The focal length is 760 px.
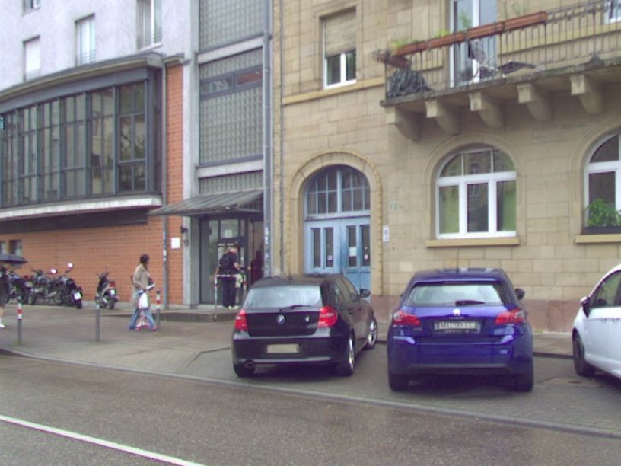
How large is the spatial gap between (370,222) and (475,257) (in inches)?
130

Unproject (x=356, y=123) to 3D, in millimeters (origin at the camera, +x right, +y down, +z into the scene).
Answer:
(1116, -2503, 17964)

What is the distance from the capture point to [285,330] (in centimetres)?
1018

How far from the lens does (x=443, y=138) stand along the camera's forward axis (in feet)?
52.0

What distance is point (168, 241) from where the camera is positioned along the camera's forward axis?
22675 mm

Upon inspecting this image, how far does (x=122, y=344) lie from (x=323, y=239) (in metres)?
5.87

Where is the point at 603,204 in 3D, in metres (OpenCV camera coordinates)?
(5.33, -0.51, 13.60)

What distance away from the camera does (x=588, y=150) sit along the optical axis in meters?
13.8

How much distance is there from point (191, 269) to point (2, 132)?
10.7 m

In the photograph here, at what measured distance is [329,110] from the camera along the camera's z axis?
18.5m

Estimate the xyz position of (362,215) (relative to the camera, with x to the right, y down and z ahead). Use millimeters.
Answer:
(1255, -393, 18083)

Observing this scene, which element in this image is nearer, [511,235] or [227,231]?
[511,235]

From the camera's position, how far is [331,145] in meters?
18.5

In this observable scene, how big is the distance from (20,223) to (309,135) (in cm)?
1483

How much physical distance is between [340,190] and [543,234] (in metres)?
5.78

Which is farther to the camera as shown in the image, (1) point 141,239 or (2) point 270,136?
(1) point 141,239

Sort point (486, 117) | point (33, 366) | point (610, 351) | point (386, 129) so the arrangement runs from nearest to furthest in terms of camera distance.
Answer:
point (610, 351)
point (33, 366)
point (486, 117)
point (386, 129)

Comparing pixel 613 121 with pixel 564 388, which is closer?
pixel 564 388

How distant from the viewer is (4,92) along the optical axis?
30.1 m

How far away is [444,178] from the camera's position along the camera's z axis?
1606 centimetres

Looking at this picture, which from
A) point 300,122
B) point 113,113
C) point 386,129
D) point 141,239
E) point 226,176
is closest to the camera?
point 386,129

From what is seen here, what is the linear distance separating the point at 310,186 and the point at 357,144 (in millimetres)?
2002

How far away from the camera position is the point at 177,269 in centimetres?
2245
